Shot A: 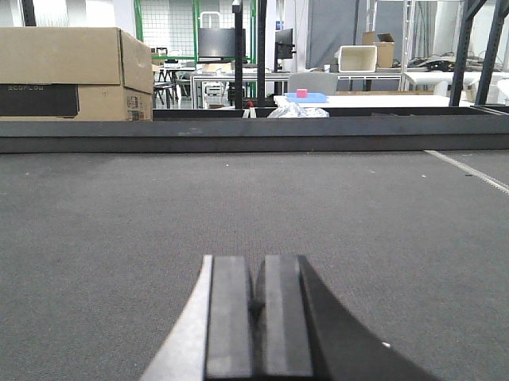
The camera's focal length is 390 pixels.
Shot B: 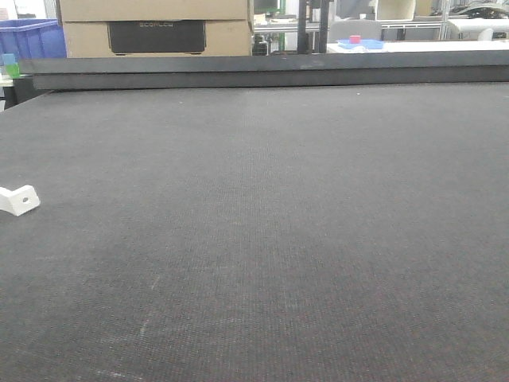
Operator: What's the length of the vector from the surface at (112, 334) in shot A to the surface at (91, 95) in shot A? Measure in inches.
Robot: 29.4
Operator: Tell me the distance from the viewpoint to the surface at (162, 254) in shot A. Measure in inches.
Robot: 19.0
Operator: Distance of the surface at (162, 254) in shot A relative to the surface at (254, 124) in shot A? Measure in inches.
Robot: 20.8
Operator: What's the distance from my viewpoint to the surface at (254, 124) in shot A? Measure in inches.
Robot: 37.3
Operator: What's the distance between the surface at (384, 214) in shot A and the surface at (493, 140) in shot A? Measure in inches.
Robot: 21.6
